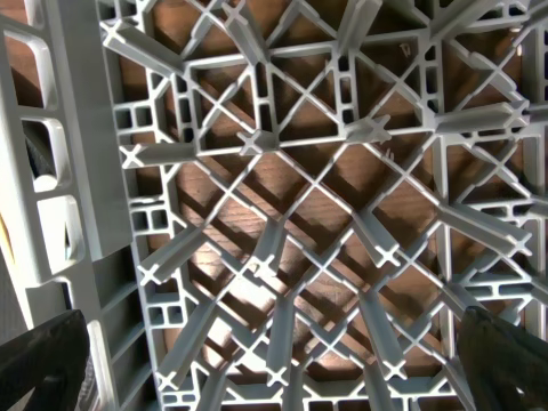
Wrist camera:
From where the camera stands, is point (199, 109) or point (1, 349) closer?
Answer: Going with point (1, 349).
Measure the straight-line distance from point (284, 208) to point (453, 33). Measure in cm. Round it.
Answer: Roughly 14 cm.
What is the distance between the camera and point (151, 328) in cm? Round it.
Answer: I'd estimate 26 cm.
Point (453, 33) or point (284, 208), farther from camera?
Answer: I think point (284, 208).
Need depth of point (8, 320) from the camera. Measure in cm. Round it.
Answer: 28 cm or so.
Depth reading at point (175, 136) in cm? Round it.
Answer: 25 cm or so.
